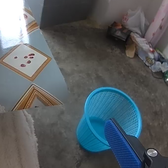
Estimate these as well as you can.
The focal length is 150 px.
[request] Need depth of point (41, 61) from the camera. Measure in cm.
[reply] 24.7cm.
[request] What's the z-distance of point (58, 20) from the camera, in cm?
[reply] 112.7cm.
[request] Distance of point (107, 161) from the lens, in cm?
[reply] 63.7cm.
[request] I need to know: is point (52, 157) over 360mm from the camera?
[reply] Yes.
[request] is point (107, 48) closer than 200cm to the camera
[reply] Yes.
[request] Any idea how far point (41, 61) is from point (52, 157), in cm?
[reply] 47.1cm.
